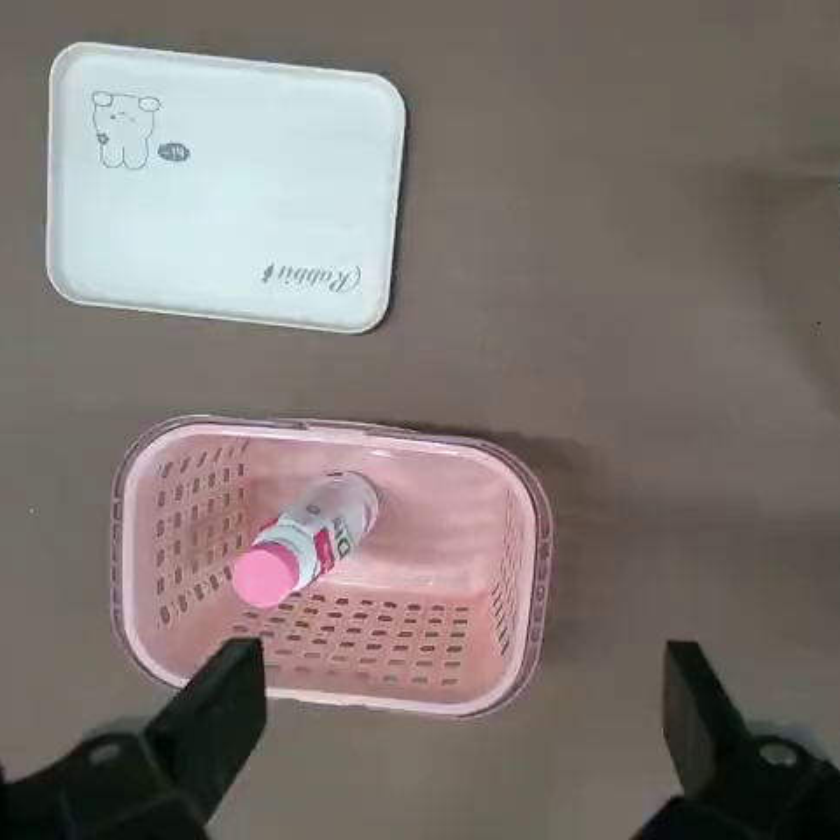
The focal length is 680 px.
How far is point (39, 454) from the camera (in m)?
0.632
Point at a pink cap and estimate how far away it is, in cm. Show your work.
Position in the image: (266, 573)
Edges: (242, 598), (289, 551)
Span in the image = sqrt((289 - 242)^2 + (598 - 551)^2) = 66 px
Real span: about 4.1 cm
Distance from the camera = focal length * real span / span in the image = 680 * 4.1 / 66 = 42.2 cm
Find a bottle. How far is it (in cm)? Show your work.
Position in the image: (329, 520)
Edges: (282, 514), (331, 569)
Span in the image = sqrt((331 - 282)^2 + (569 - 514)^2) = 74 px
Real span: about 5.2 cm
Distance from the camera = focal length * real span / span in the image = 680 * 5.2 / 74 = 47.8 cm
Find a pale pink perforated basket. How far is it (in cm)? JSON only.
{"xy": [426, 622], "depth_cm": 59.2}
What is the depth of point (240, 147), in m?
0.592
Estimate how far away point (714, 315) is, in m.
0.608
